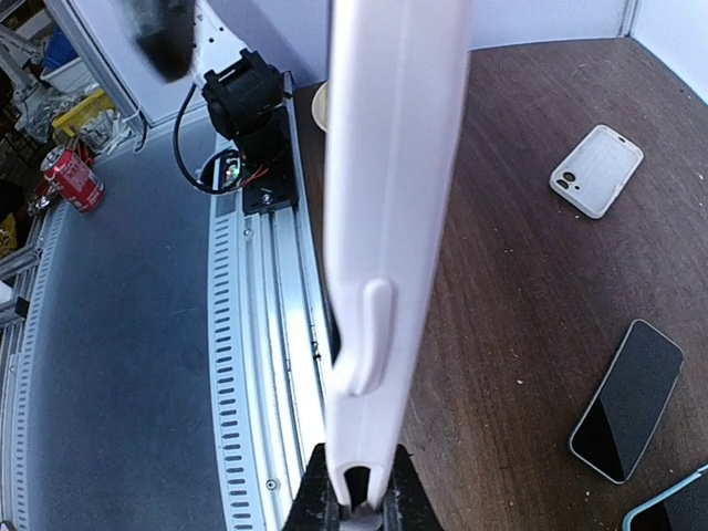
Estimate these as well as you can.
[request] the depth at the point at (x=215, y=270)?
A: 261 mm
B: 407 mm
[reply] B
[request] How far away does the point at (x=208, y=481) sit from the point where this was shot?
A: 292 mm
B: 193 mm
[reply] A
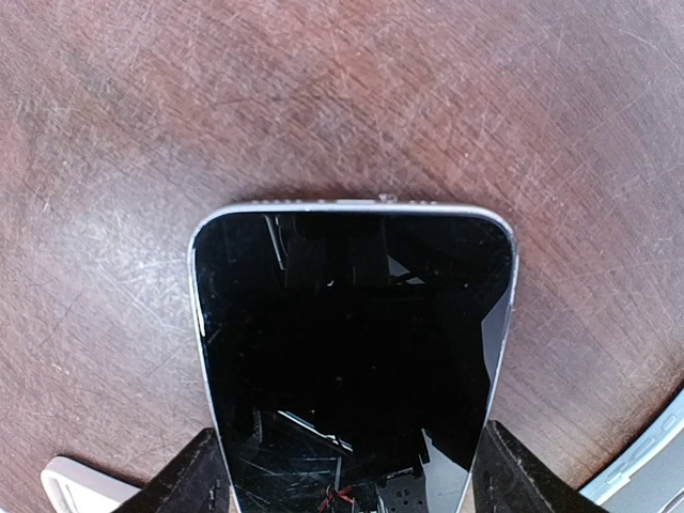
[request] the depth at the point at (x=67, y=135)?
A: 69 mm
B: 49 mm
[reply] A
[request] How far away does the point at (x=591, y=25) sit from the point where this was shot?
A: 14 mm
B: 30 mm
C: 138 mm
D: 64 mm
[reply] D
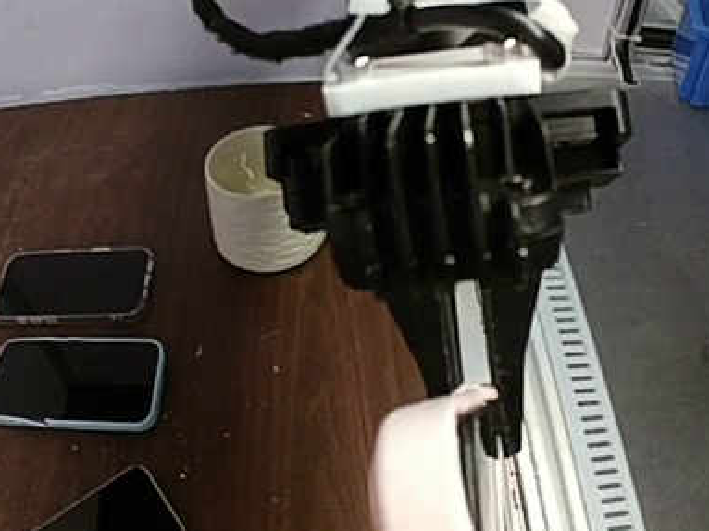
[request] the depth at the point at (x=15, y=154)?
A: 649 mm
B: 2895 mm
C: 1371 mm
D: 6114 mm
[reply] A
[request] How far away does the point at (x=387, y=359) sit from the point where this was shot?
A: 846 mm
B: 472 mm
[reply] B
